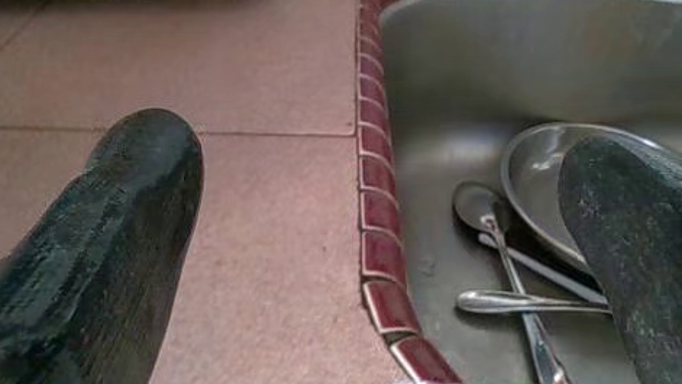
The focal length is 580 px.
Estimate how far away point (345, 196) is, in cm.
21.5
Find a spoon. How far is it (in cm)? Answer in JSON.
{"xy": [480, 302], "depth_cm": 36.5}
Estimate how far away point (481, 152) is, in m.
0.46
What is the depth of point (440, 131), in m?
0.45
